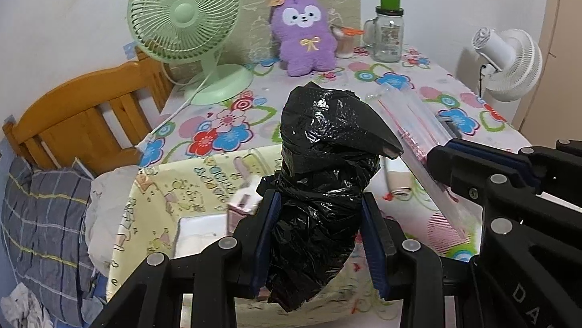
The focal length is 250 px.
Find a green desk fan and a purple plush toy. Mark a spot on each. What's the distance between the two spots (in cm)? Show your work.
Green desk fan: at (184, 2), depth: about 32.6 cm
Purple plush toy: at (299, 22), depth: about 53.2 cm
Difference in the image plane: about 18.5 cm
Depth difference = 53.2 - 32.6 = 20.6 cm
Straight-line distance = sqrt(difference in the image plane^2 + depth difference^2) = sqrt(18.5^2 + 20.6^2) = 27.7 cm
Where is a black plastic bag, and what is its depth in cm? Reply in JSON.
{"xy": [335, 138], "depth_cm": 10.2}
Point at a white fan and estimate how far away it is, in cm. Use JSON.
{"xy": [513, 53], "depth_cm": 62.9}
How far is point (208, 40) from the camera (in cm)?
40.0
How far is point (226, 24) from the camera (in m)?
0.41
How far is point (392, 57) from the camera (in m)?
0.60
